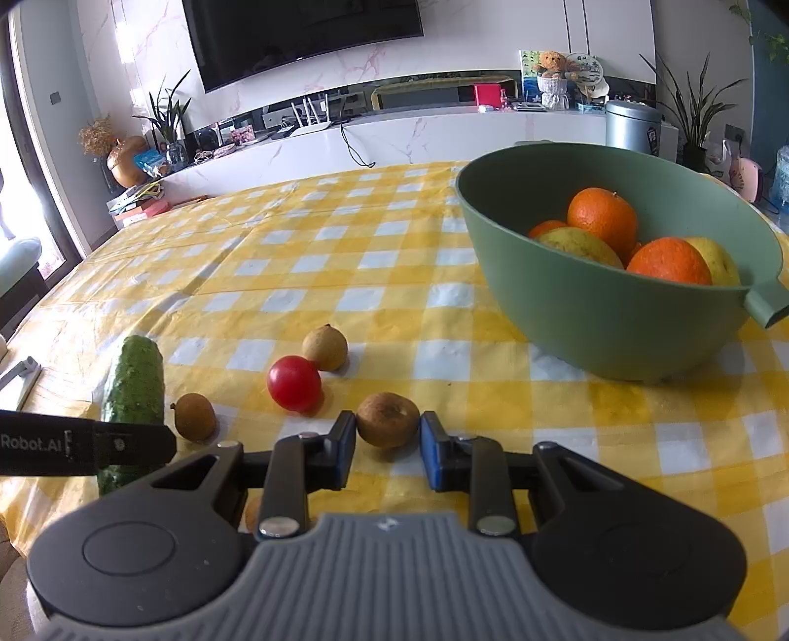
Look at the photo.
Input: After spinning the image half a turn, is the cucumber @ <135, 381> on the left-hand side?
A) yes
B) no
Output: B) no
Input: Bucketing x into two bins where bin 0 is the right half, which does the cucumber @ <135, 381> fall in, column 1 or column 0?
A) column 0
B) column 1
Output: B) column 1
